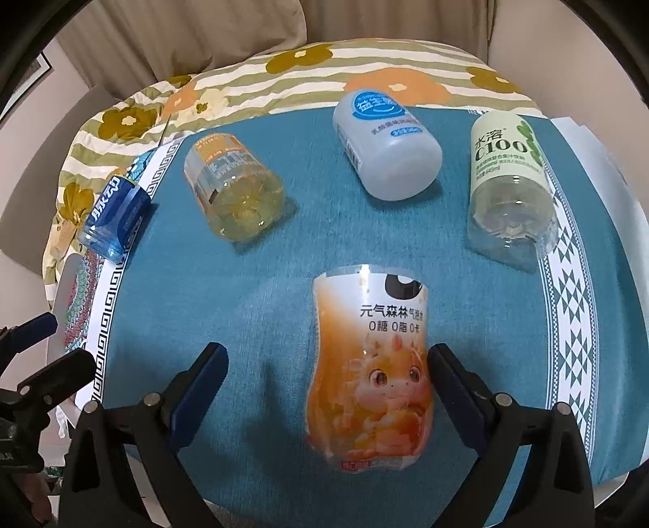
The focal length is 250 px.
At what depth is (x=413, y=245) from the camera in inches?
6.37

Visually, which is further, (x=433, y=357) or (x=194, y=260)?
(x=194, y=260)

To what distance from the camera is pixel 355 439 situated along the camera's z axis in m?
0.08

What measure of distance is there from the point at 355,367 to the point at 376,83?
742 millimetres

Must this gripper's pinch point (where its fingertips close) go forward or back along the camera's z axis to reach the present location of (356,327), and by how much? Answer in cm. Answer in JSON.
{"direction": "back", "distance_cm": 3.5}

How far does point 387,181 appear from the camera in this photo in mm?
149

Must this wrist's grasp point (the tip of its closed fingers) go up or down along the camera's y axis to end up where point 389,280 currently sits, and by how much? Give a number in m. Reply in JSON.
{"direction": "up", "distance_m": 0.035}

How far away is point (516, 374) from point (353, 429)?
0.392ft

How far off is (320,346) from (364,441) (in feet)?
0.14

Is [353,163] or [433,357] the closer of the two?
[433,357]

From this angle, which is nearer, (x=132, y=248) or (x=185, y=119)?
(x=132, y=248)

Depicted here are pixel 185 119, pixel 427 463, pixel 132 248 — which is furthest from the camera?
pixel 185 119

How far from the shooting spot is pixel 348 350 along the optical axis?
0.09 metres

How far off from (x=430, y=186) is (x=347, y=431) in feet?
0.58

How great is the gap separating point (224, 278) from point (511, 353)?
211 mm

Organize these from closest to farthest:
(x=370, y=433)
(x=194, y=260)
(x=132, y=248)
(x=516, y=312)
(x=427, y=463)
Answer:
(x=370, y=433) → (x=427, y=463) → (x=516, y=312) → (x=194, y=260) → (x=132, y=248)

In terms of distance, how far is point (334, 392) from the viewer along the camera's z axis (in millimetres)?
90

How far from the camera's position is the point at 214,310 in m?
0.17

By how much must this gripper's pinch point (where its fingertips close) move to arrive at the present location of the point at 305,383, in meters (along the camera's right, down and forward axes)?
(-0.013, 0.028, 0.014)

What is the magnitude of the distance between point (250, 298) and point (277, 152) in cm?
14.7

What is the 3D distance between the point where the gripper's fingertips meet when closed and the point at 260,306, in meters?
0.06

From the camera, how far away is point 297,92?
57.5 cm

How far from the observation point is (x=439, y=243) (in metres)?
0.16

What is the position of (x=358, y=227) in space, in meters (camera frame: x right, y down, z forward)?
(0.024, -0.035, 0.174)

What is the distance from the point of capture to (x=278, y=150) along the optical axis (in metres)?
0.22

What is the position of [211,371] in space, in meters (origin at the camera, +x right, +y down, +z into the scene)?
(-0.047, 0.039, 0.091)

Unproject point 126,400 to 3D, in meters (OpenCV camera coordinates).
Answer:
(-0.184, 0.114, 0.156)
